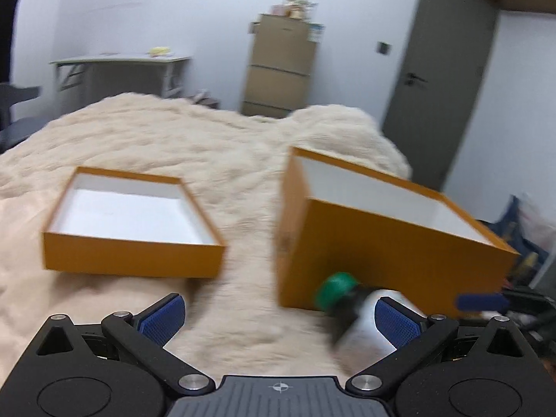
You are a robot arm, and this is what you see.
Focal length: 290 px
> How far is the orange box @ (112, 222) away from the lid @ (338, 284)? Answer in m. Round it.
0.34 metres
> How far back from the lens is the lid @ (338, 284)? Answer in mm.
221 millimetres
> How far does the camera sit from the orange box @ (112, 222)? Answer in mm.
374 millimetres
